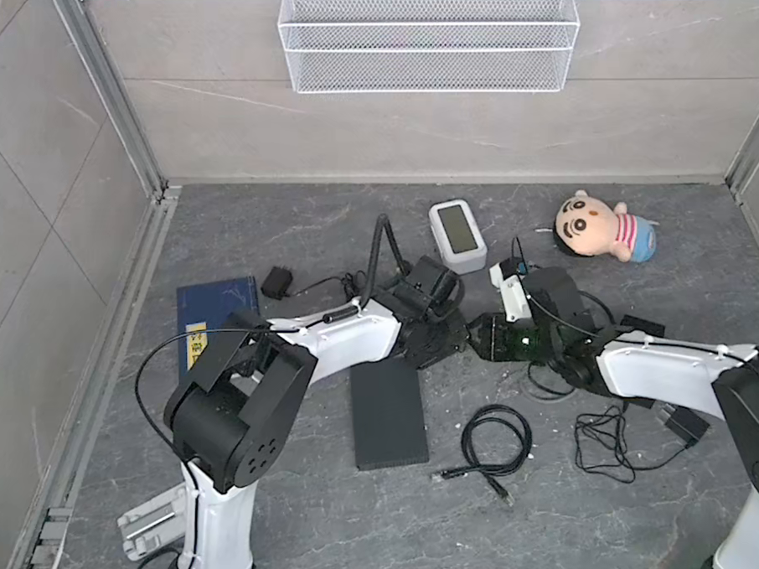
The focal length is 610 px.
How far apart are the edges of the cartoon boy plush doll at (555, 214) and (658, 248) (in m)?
0.18
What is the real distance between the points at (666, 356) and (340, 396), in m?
0.51
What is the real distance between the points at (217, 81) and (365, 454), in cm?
68.8
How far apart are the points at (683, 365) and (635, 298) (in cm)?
50.2
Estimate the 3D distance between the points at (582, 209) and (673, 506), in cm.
48.5
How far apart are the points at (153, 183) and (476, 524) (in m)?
0.89
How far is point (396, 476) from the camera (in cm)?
86.6
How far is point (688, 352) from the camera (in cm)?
59.3
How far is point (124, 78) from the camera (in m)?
1.09
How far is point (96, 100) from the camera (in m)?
1.07
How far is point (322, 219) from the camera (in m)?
1.18
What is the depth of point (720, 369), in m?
0.54
